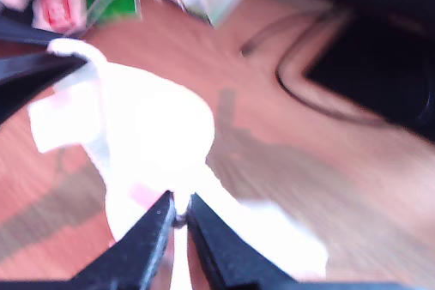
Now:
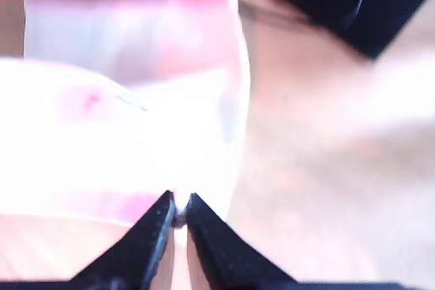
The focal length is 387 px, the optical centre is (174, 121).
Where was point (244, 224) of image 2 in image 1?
out of view
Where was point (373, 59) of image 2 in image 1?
out of view
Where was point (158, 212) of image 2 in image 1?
on the gripper
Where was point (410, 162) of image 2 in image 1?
out of view
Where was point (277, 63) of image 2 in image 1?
[366, 156]
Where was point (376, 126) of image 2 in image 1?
out of view
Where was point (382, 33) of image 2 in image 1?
out of view
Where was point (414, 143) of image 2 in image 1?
out of view
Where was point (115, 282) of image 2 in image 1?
on the gripper
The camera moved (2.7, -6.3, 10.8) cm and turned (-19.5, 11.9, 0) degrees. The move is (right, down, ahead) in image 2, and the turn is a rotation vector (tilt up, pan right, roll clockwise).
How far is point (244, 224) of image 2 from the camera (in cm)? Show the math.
Match in image 1: out of view, so can't triangulate
Depth by eye ≈ 33.1 cm
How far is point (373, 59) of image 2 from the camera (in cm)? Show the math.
Match in image 1: out of view, so can't triangulate
Depth by eye ≈ 34.0 cm
